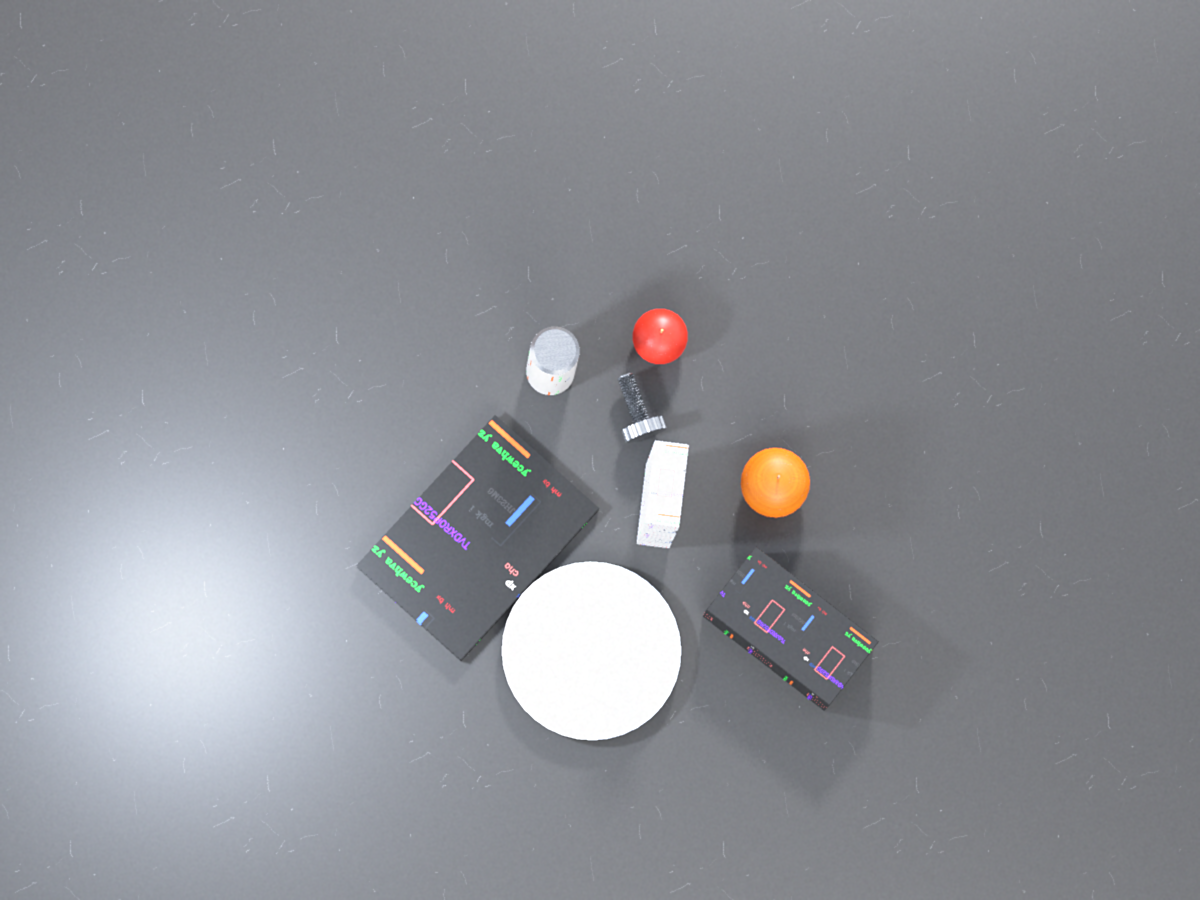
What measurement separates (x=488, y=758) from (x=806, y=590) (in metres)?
0.391

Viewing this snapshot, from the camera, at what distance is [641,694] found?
4969 millimetres

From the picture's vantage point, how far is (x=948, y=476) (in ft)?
16.519

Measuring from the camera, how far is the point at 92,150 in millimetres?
5046

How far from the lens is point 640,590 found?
4982 millimetres

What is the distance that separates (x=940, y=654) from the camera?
5003 mm

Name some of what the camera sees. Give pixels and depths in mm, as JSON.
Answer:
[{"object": "box", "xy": [662, 494], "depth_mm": 4850}, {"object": "bolt", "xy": [638, 412], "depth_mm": 5000}]

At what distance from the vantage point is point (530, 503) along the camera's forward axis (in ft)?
16.374

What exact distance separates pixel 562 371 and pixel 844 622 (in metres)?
0.410

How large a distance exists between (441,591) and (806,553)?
1.325ft

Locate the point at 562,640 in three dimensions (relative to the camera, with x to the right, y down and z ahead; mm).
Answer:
(-41, 208, 4981)

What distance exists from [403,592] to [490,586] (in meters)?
0.095

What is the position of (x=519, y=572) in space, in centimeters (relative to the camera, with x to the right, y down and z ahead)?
(-8.8, 13.4, 497.8)

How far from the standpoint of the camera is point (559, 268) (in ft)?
16.571

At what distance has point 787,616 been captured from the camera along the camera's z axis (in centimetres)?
493.8
